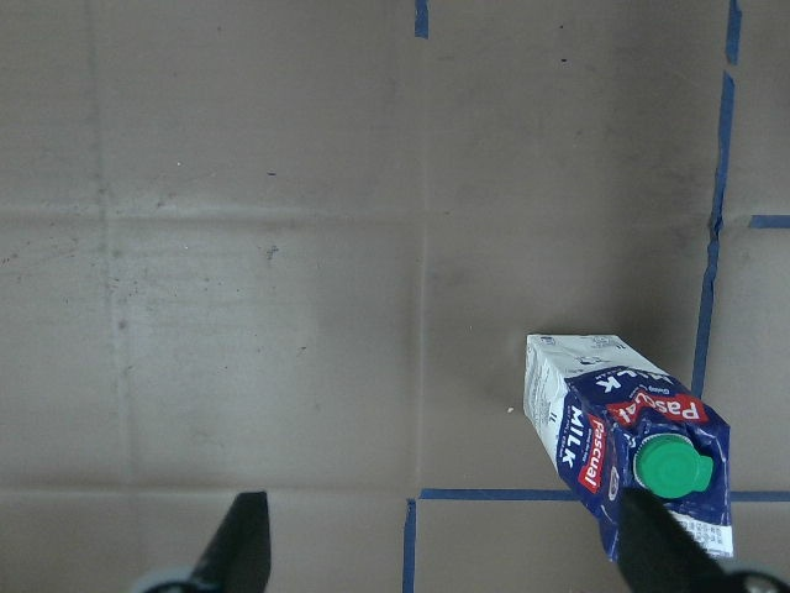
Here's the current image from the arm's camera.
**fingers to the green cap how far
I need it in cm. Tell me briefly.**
The gap between the jaw tips and the green cap is about 17.8 centimetres.

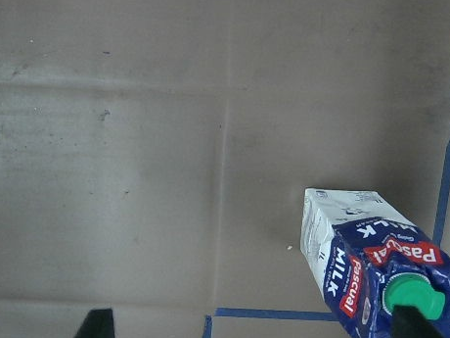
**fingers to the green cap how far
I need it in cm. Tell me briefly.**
The gap between the jaw tips and the green cap is about 16.5 centimetres.

